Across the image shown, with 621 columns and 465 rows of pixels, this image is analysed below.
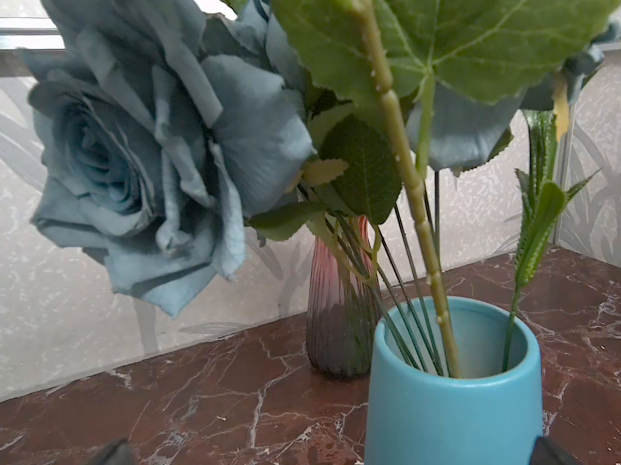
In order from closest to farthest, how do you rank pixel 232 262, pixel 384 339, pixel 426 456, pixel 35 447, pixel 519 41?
1. pixel 519 41
2. pixel 232 262
3. pixel 426 456
4. pixel 384 339
5. pixel 35 447

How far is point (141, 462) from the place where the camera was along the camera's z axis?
0.408 metres

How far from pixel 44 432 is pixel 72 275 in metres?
0.177

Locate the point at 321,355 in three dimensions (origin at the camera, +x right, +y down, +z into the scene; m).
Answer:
(0.015, 0.138, 0.491)

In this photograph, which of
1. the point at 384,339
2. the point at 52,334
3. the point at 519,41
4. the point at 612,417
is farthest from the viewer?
the point at 52,334

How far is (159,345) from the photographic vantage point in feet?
2.023

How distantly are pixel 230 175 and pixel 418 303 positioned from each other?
0.129 meters

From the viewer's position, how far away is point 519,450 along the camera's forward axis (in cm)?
15.3

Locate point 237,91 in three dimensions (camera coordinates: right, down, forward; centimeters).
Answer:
(-1.9, -3.5, 10.9)

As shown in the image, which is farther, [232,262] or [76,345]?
[76,345]

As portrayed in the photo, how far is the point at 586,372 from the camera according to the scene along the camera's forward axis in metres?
0.468

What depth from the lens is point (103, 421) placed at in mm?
464

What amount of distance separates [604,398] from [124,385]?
55.8 centimetres

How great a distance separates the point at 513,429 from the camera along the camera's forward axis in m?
0.151

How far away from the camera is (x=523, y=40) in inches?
3.23

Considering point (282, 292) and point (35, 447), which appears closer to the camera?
point (35, 447)

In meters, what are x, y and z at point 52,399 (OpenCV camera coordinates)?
(-0.307, 0.187, 0.505)

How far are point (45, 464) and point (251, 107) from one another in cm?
46.5

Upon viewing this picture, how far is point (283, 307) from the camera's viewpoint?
0.685 meters

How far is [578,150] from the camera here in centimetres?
79.9

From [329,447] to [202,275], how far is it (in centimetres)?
33.2
